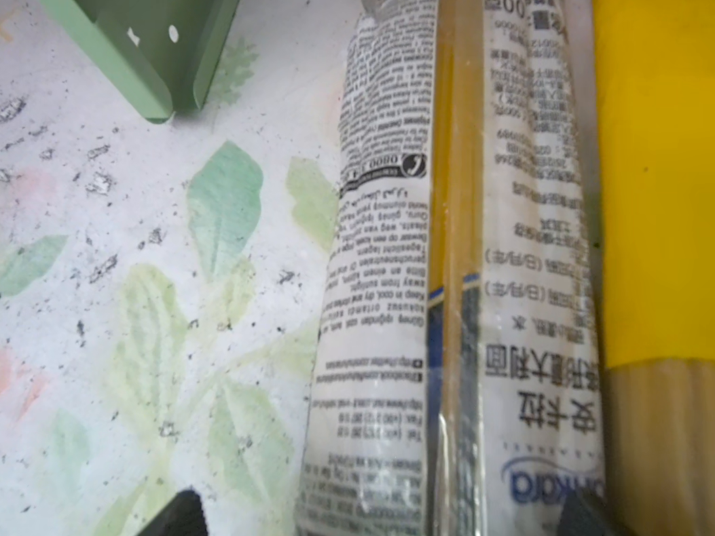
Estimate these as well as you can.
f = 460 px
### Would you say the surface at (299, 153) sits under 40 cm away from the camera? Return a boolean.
true

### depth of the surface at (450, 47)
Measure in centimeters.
~13.5 cm

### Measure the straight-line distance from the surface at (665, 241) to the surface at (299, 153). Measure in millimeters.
~125 mm

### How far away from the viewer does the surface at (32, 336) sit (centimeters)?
~17.1 cm

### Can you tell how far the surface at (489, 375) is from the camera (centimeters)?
~10.3 cm

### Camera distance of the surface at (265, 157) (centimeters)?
~18.0 cm

